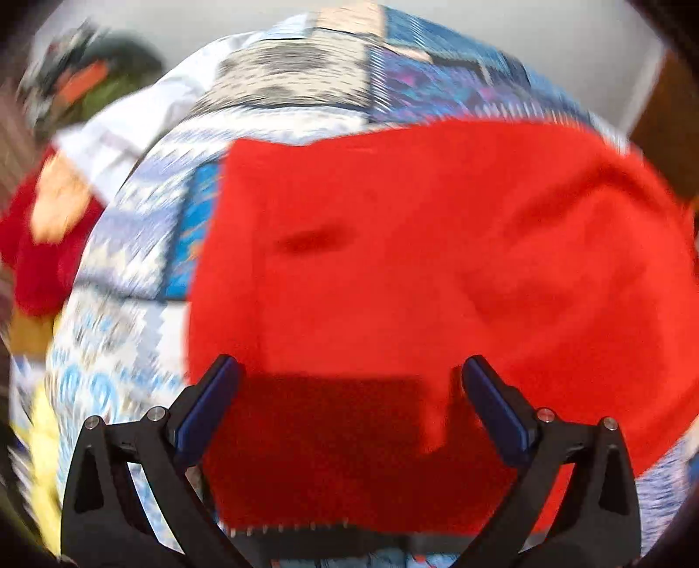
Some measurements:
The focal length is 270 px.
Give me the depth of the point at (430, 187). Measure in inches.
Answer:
6.0 in
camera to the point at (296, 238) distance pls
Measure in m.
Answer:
0.149 m
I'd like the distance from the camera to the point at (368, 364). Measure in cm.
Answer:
12.1 cm
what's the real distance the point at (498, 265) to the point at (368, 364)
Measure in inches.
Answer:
3.4 in
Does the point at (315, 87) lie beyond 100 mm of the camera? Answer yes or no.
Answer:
yes
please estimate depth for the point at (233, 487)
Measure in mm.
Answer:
95 mm
